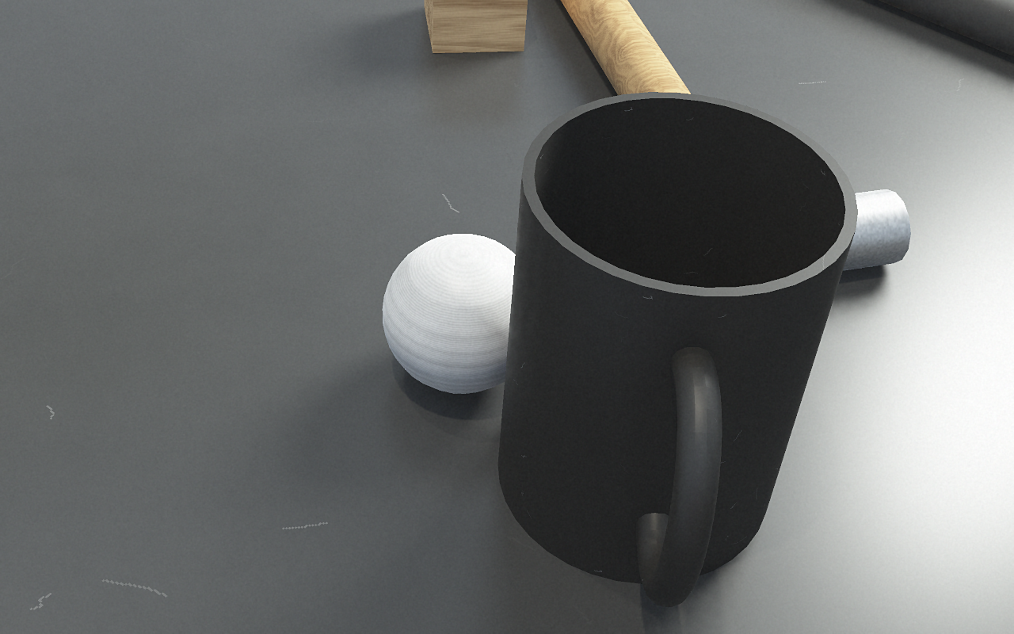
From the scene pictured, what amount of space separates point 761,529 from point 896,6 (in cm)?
32.9

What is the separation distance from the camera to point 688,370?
28.2cm

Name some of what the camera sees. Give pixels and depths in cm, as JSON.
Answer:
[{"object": "ball", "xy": [451, 312], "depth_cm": 36.7}]

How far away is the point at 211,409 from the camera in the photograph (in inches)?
15.35

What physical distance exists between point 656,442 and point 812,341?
0.150 ft

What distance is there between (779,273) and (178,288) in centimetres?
20.4

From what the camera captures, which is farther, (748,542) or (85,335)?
(85,335)

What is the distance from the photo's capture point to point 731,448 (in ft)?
1.041

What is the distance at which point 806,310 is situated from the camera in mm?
294

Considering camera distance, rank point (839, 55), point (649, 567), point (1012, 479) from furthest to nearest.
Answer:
point (839, 55) → point (1012, 479) → point (649, 567)

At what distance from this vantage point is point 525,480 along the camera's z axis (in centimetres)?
35.0

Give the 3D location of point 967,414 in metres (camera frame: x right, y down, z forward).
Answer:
(0.149, 0.032, 0.408)

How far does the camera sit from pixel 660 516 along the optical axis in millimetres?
330

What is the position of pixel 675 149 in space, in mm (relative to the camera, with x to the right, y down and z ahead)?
(46, -46, 347)

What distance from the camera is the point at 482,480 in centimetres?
37.6

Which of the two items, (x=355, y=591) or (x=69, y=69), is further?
(x=69, y=69)

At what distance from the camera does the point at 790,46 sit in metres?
0.572
